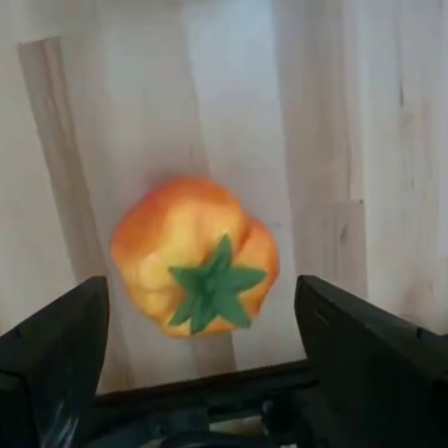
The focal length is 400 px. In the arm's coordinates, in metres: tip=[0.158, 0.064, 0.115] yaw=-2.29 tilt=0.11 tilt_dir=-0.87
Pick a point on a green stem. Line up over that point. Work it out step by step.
Green stem: pixel (194, 273)
Where the gripper would land: (186, 232)
Error right in the image ≈ 0.003 m
Error up in the image ≈ -0.017 m
Image right, in the arm's axes = (cos(yaw), sin(yaw)) = (cos(-2.29), sin(-2.29)) = (-0.659, -0.752)
Image up, in the arm's axes = (-sin(yaw), cos(yaw)) = (0.752, -0.659)
Move = error right × image right + error up × image up = 0.003 × (-0.659, -0.752) + (-0.017) × (0.752, -0.659) = (-0.015, 0.009) m
New position = tip + move = (0.158, 0.064) + (-0.015, 0.009) = (0.143, 0.073) m
Length of the move = √((-0.015)² + 0.009²) = 0.017 m
Lined up to begin with (within 0.02 m)? 0.017 < 0.02, so yes
